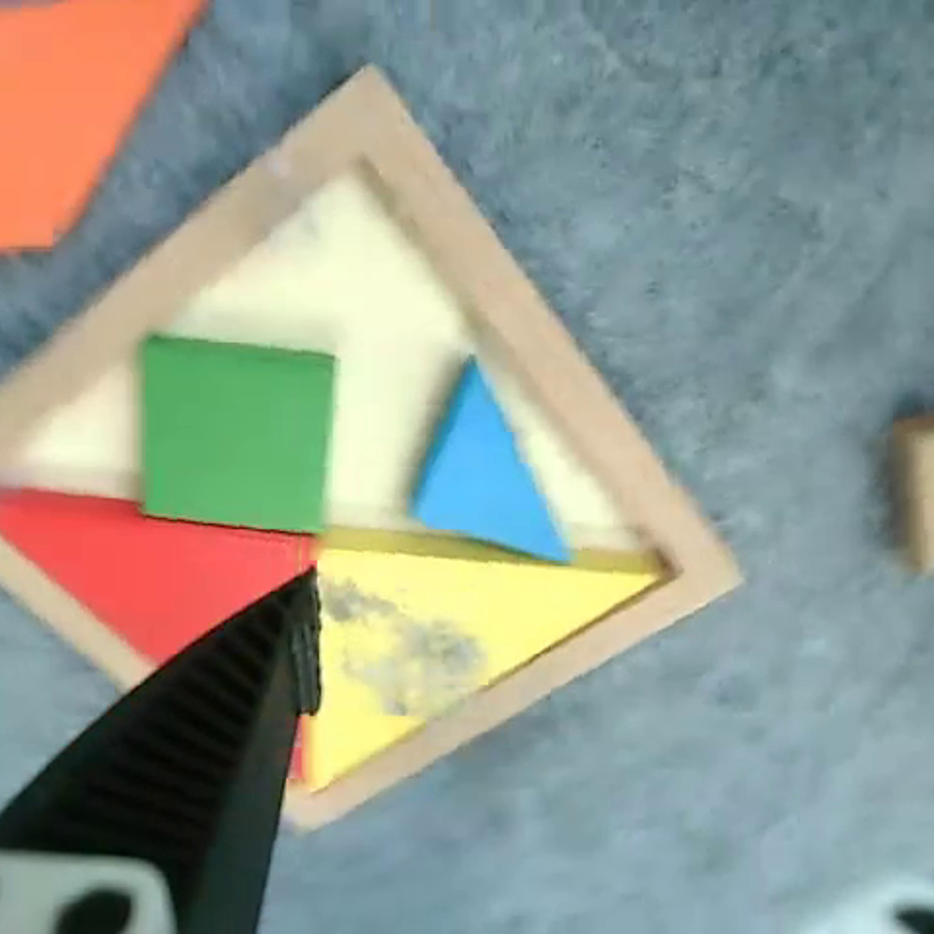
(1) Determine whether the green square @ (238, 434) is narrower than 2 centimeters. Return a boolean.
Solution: false
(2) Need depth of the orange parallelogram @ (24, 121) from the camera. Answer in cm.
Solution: Maybe 14.2 centimeters.
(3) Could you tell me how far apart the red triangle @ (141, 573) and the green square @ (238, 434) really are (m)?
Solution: I get 0.038 meters.
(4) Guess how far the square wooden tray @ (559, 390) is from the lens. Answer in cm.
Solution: Approximately 16.2 centimeters.
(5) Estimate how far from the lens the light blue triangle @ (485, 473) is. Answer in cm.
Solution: About 16.7 centimeters from the camera.
